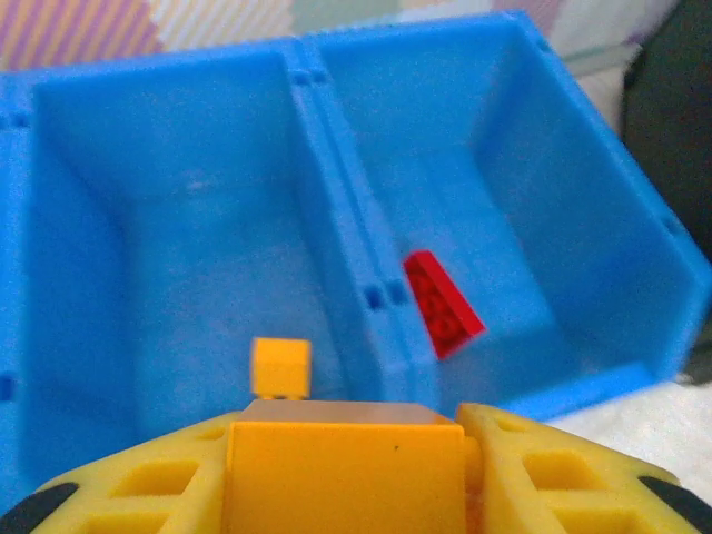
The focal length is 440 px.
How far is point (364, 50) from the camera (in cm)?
26.4
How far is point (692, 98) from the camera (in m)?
0.281
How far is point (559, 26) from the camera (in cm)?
42.0
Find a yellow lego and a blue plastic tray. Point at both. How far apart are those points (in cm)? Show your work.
Yellow lego: at (280, 361), depth ≈ 24.5 cm
Blue plastic tray: at (201, 203), depth ≈ 32.3 cm
Offset in the image plane ≈ 12.3 cm
Depth offset = 32.3 - 24.5 = 7.8 cm
Distance = √(offset in the image plane² + depth offset²) = √(12.3² + 7.8²) = 14.6 cm
